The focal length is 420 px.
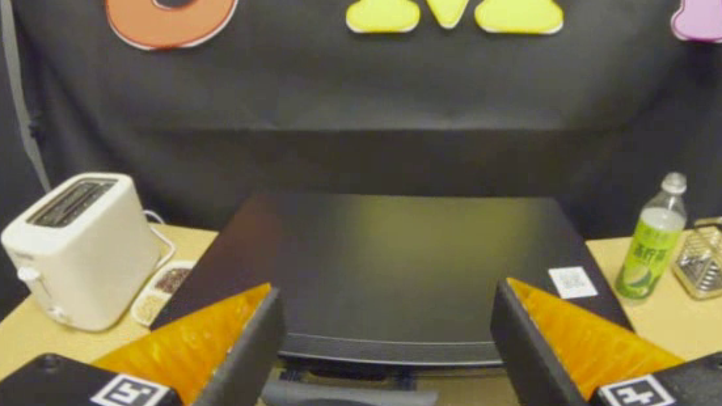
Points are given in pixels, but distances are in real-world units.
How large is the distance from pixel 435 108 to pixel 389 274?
38.5 cm

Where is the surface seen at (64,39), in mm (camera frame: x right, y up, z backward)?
(-587, 317, -605)

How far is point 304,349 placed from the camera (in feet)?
0.833

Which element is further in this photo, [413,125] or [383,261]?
[413,125]

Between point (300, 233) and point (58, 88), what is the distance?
682 millimetres

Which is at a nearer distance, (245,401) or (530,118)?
(245,401)

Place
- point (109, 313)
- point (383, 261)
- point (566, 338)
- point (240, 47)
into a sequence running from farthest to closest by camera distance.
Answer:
point (240, 47), point (109, 313), point (383, 261), point (566, 338)

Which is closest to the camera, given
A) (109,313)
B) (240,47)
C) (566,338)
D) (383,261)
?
(566,338)

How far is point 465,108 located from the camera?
61.8 cm

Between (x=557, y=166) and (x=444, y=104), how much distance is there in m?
0.230

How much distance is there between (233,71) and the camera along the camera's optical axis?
619mm

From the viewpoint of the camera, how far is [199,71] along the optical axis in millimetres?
623

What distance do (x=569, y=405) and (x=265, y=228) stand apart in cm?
34.1

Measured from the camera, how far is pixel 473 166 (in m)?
0.661

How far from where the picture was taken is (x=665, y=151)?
61.7 centimetres

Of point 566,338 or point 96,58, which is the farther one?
point 96,58

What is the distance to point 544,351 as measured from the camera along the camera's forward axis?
0.102 metres

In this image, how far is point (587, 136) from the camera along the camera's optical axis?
2.029ft

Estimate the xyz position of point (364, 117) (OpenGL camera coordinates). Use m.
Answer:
(0.005, 0.151, -0.638)

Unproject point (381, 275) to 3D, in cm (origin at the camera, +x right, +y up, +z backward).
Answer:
(1.5, -6.6, -32.5)

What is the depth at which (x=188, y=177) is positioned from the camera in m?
0.722

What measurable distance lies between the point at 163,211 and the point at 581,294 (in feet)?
2.415

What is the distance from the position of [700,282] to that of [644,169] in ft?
0.915
